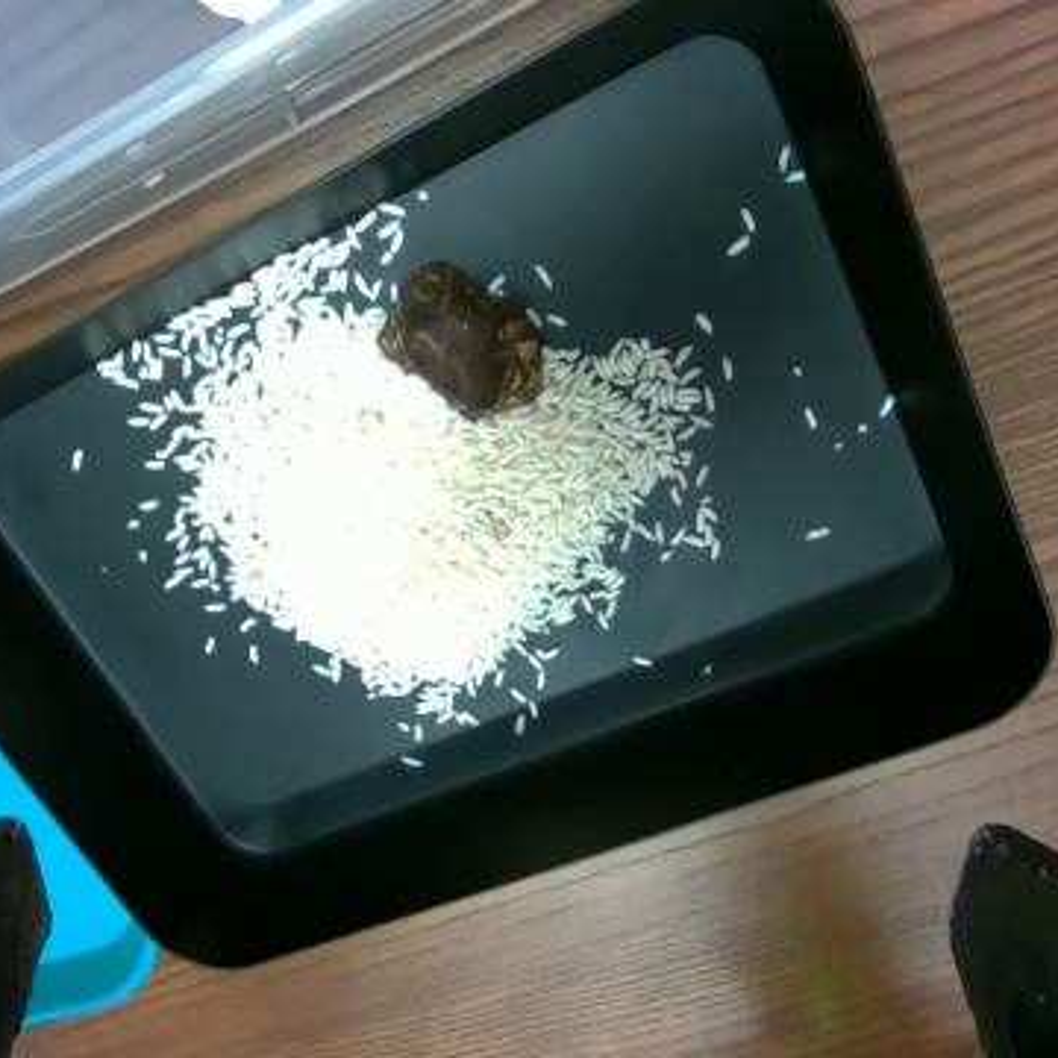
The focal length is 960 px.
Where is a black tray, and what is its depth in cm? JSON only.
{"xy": [239, 803], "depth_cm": 32.1}
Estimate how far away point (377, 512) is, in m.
0.272
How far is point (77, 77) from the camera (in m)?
0.233
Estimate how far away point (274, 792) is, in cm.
31.8
